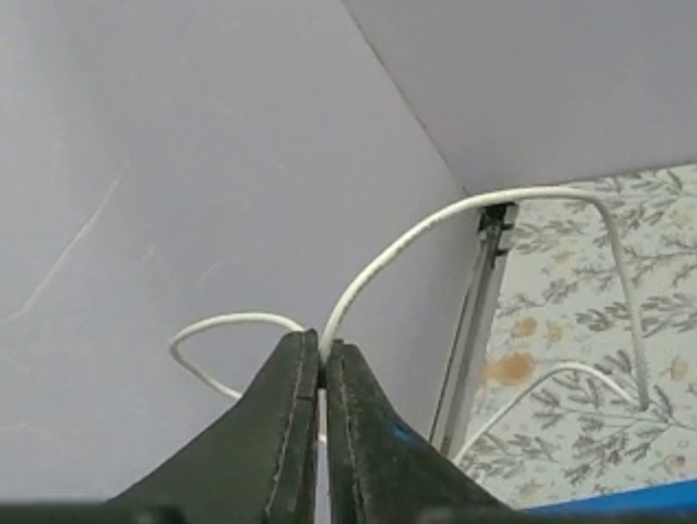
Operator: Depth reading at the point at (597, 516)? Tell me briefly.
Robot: Measured from the camera, the point at (597, 516) is 35mm away.
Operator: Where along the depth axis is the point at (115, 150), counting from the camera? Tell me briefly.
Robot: The depth at the point at (115, 150) is 456mm.
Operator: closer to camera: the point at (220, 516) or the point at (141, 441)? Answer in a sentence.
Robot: In this photo, of the point at (220, 516) and the point at (141, 441), the one closer to the camera is the point at (220, 516).
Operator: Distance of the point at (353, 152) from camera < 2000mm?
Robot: Yep
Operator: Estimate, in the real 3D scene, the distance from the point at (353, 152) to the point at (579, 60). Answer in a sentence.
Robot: The segment joining the point at (353, 152) and the point at (579, 60) has a length of 185mm.
